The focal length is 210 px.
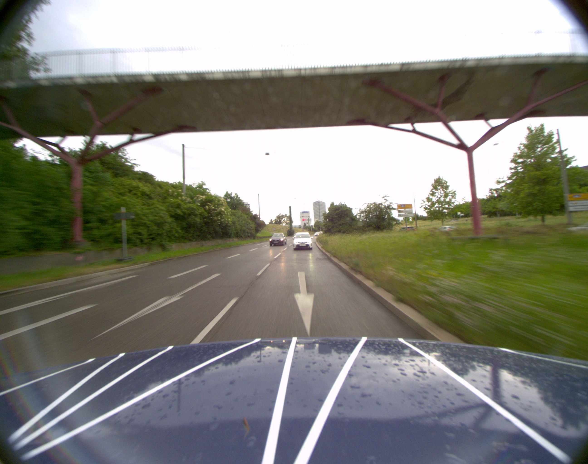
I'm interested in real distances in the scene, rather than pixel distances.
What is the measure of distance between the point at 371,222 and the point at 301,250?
12.7 m

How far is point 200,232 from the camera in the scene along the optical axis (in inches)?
884

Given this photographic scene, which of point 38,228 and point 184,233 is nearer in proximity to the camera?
point 38,228

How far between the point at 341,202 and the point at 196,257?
1924 centimetres

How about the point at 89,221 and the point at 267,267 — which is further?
the point at 89,221

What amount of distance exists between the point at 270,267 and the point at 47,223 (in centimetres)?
1111

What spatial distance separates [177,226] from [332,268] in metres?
14.3

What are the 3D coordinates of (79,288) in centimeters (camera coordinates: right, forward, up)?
(-729, 699, -184)

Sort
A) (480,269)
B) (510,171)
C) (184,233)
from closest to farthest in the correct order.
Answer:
(480,269) < (184,233) < (510,171)

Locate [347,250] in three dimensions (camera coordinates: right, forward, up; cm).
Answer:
(291, 1148, -92)

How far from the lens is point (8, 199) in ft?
26.5

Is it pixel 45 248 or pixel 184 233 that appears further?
pixel 184 233

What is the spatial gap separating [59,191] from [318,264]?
13.9 meters

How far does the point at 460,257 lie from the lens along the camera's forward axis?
6376 millimetres

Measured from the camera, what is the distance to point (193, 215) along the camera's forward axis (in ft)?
59.8

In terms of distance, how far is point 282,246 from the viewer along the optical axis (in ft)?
83.0

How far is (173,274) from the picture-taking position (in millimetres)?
9127

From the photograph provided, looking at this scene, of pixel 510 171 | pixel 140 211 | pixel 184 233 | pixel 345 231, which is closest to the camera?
pixel 140 211

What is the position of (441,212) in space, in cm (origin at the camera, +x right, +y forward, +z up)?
(3119, 4393, 455)

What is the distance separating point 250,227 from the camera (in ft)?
114

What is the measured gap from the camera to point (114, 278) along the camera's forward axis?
8.53 m

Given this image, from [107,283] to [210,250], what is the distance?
11533 millimetres

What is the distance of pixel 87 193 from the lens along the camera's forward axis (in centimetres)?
1214
